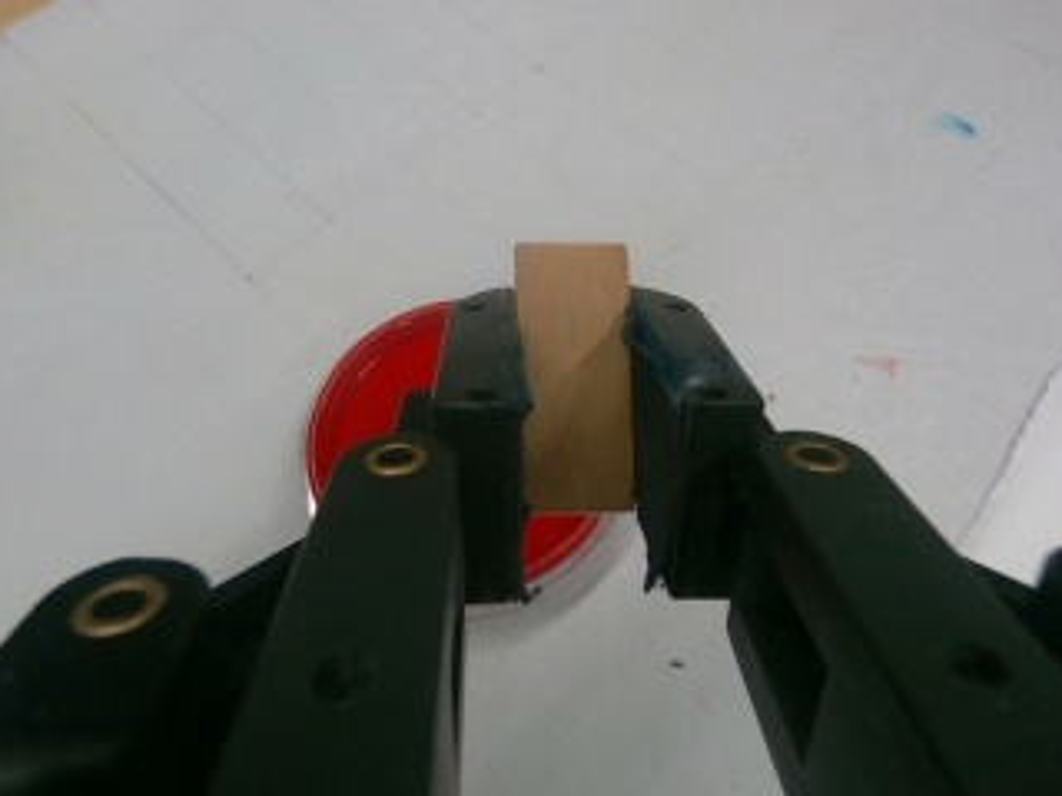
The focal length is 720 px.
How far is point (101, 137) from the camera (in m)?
0.237
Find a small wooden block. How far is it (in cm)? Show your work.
Position in the image: (575, 376)
Endpoints: (571, 242), (577, 511)
Apparent span = √((577 - 571)² + (511 - 242)²) = 269 px
Actual span ≈ 3.9 cm
Depth = focal length × actual span / apparent span = 720 × 3.9 / 269 = 10.4 cm
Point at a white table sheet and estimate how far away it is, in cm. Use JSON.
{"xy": [127, 250], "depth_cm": 21.8}
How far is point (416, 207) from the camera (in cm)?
22.2
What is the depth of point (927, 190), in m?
0.220
